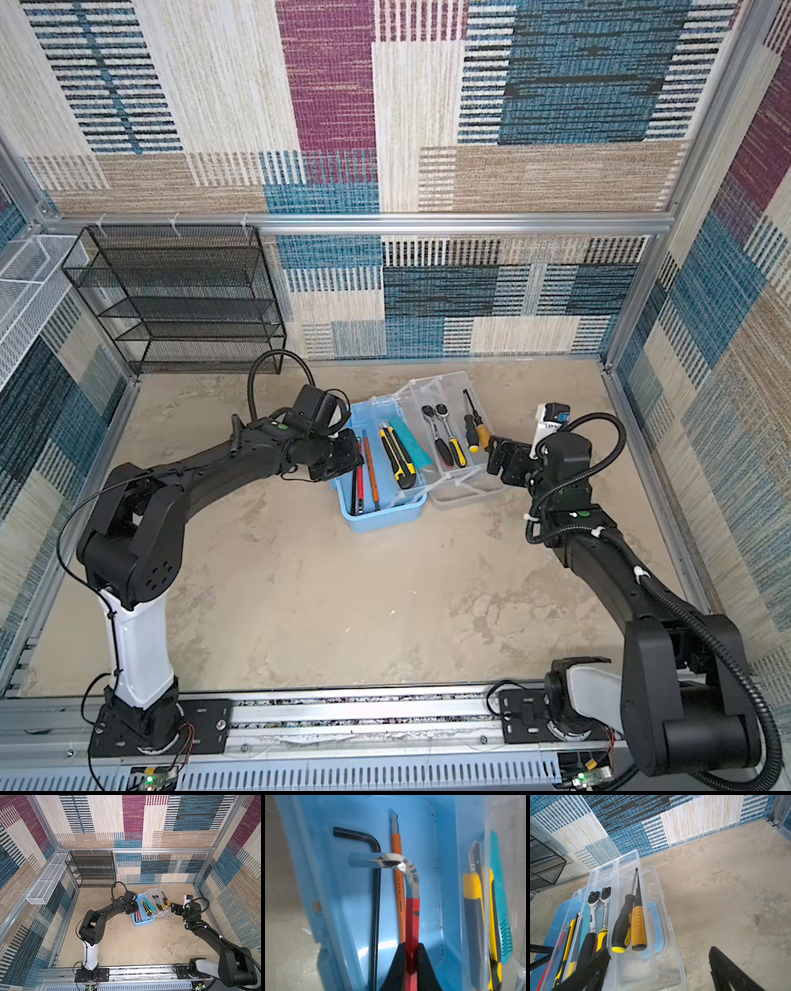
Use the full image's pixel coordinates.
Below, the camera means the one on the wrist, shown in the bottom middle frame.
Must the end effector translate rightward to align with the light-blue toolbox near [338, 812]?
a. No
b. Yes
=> a
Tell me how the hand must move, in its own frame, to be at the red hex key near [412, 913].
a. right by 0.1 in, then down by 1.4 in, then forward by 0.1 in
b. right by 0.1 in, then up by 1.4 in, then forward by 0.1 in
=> b
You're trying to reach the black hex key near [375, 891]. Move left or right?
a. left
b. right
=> a
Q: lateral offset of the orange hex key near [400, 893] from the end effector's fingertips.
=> left by 0.5 in
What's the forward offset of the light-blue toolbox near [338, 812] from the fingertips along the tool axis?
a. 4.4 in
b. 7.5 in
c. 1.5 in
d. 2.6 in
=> d
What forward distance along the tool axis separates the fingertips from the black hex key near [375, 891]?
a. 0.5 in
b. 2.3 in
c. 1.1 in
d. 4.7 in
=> b
